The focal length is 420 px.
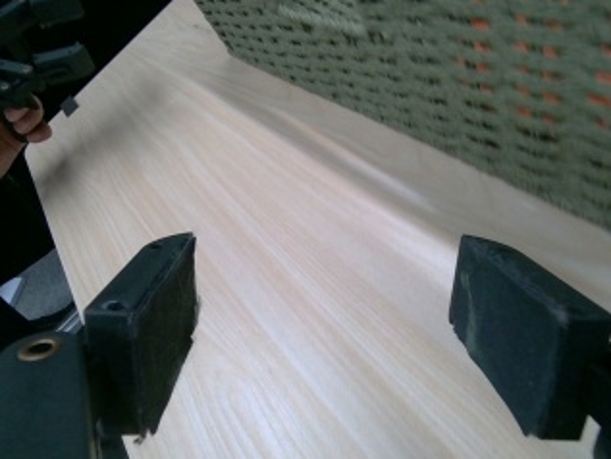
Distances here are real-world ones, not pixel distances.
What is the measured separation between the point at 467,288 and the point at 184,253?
0.208 feet

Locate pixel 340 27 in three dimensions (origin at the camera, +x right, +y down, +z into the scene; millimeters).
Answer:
(18, -108, 225)

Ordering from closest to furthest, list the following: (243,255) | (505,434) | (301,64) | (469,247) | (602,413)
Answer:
(602,413), (469,247), (505,434), (243,255), (301,64)

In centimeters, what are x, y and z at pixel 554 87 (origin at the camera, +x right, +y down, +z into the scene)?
(8.6, -4.9, 14.9)

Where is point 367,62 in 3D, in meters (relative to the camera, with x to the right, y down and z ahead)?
(0.033, -0.091, 0.231)

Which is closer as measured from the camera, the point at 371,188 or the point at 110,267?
the point at 371,188

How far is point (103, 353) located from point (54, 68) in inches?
13.90

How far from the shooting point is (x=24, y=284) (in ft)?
5.431

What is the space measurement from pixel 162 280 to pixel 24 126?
1.377 ft

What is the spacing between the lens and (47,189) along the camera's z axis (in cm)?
44.9

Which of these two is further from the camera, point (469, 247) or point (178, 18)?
point (178, 18)

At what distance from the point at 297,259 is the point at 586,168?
0.147 meters

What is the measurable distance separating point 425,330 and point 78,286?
0.279 metres

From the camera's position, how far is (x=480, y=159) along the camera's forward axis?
0.714 feet

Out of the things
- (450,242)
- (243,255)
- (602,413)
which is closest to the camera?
(602,413)

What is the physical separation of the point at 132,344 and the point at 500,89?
16.5 cm

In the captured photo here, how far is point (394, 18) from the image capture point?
185 mm

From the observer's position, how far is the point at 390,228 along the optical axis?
234mm

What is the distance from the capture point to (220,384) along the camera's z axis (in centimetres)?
23.1

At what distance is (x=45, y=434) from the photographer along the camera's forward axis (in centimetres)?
4.8

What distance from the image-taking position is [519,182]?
0.207 m

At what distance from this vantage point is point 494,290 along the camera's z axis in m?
0.086

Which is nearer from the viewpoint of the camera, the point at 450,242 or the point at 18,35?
the point at 450,242
